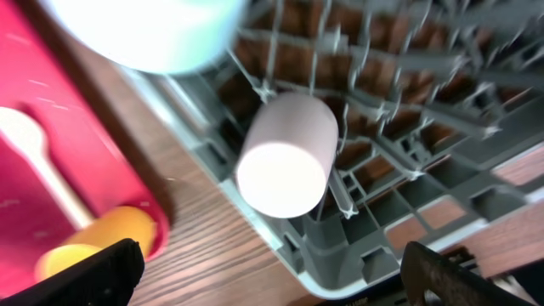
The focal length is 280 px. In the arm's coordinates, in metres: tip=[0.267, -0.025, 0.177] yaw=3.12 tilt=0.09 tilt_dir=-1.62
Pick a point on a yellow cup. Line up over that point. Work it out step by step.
Yellow cup: pixel (125, 223)
Going straight down, the gripper lands at: (269, 167)
Error right in the picture ≈ -0.145 m
Error up in the picture ≈ -0.095 m
Picture right, in the arm's axes = (cos(yaw), sin(yaw)) = (cos(3.12), sin(3.12)) = (-1.000, 0.022)
Picture up, in the arm's axes = (-sin(yaw), cos(yaw)) = (-0.022, -1.000)
Move = error right * picture right + error up * picture up = -0.145 * (-1.000, 0.022) + (-0.095) * (-0.022, -1.000) = (0.147, 0.092) m
Target = tip + move = (0.267, -0.025) + (0.147, 0.092) = (0.414, 0.067) m
Length of the move = sqrt(0.147^2 + 0.092^2) = 0.173 m
Lined up already (within 0.02 m)? 0.173 >= 0.02, so no
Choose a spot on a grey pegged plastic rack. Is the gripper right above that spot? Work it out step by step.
Grey pegged plastic rack: pixel (444, 173)
Going straight down, the gripper lands at: (269, 167)
Error right in the picture ≈ 0.159 m
Error up in the picture ≈ -0.035 m
Picture right, in the arm's axes = (cos(yaw), sin(yaw)) = (cos(3.12), sin(3.12)) = (-1.000, 0.022)
Picture up, in the arm's axes = (-sin(yaw), cos(yaw)) = (-0.022, -1.000)
Move = error right * picture right + error up * picture up = 0.159 * (-1.000, 0.022) + (-0.035) * (-0.022, -1.000) = (-0.158, 0.038) m
Target = tip + move = (0.267, -0.025) + (-0.158, 0.038) = (0.109, 0.013) m
Length of the move = sqrt((-0.158)^2 + 0.038^2) = 0.163 m
Lined up (within 0.02 m)? 0.163 >= 0.02, so no
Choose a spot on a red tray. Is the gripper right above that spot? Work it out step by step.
Red tray: pixel (38, 92)
Going straight down, the gripper lands at: (269, 167)
Error right in the picture ≈ -0.226 m
Error up in the picture ≈ 0.030 m
Picture right, in the arm's axes = (cos(yaw), sin(yaw)) = (cos(3.12), sin(3.12)) = (-1.000, 0.022)
Picture up, in the arm's axes = (-sin(yaw), cos(yaw)) = (-0.022, -1.000)
Move = error right * picture right + error up * picture up = -0.226 * (-1.000, 0.022) + 0.030 * (-0.022, -1.000) = (0.225, -0.035) m
Target = tip + move = (0.267, -0.025) + (0.225, -0.035) = (0.492, -0.060) m
Length of the move = sqrt(0.225^2 + (-0.035)^2) = 0.228 m
Lined up (within 0.02 m)? 0.228 >= 0.02, so no
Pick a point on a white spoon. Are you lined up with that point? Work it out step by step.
White spoon: pixel (21, 131)
Going straight down, the gripper lands at: (269, 167)
Error right in the picture ≈ -0.246 m
Error up in the picture ≈ -0.006 m, after correcting for the viewing angle (in raw pixels, the point is above the landing spot)
Picture right, in the arm's axes = (cos(yaw), sin(yaw)) = (cos(3.12), sin(3.12)) = (-1.000, 0.022)
Picture up, in the arm's axes = (-sin(yaw), cos(yaw)) = (-0.022, -1.000)
Move = error right * picture right + error up * picture up = -0.246 * (-1.000, 0.022) + (-0.006) * (-0.022, -1.000) = (0.246, 0.001) m
Target = tip + move = (0.267, -0.025) + (0.246, 0.001) = (0.513, -0.024) m
Length of the move = sqrt(0.246^2 + 0.001^2) = 0.246 m
Lined up (within 0.02 m)? 0.246 >= 0.02, so no
